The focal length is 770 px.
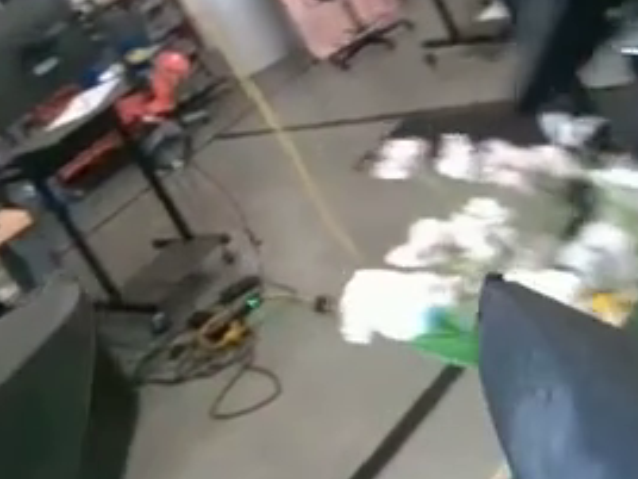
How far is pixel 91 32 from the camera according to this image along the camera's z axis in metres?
3.157

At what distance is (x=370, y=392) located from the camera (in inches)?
92.36

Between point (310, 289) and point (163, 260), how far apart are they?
3.339 ft

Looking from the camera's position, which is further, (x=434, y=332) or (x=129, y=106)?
(x=129, y=106)

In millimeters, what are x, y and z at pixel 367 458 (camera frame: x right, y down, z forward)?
(118, 572, 2114)

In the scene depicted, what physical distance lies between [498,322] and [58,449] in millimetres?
56

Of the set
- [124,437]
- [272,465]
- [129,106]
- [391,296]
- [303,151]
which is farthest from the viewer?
[303,151]

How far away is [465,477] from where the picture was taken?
1918 millimetres

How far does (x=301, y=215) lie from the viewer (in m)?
3.648

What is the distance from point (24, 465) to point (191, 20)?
5.859 meters

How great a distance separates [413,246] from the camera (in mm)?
496

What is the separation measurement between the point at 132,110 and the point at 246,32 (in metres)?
2.696

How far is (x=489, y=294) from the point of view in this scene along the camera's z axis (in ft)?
0.361

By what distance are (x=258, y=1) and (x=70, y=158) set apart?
3048 mm

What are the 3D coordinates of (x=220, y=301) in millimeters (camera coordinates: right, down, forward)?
(-428, 259, 3279)

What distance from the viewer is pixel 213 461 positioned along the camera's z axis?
7.899 ft

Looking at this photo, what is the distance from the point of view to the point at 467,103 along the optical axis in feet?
12.220

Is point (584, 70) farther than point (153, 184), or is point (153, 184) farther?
point (153, 184)

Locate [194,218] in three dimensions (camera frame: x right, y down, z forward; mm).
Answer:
(-666, -115, 4017)

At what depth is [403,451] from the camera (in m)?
2.087

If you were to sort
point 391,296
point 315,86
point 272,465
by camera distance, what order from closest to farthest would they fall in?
point 391,296
point 272,465
point 315,86
